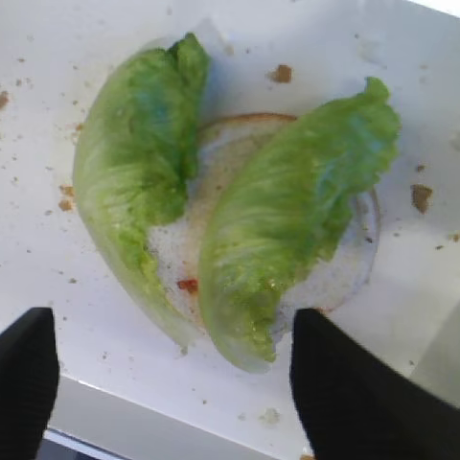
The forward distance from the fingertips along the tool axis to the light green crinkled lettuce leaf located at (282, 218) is 1.6 inches.
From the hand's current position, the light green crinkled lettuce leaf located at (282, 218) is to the right.
